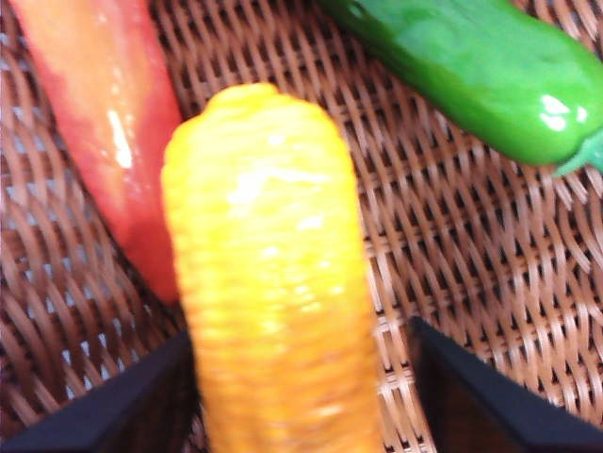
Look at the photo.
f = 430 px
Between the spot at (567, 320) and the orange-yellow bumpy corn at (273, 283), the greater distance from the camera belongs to the spot at (567, 320).
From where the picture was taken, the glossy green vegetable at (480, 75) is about 110 millimetres away.
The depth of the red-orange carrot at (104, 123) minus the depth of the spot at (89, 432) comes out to 40 millimetres.
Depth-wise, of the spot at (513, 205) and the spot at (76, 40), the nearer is the spot at (76, 40).
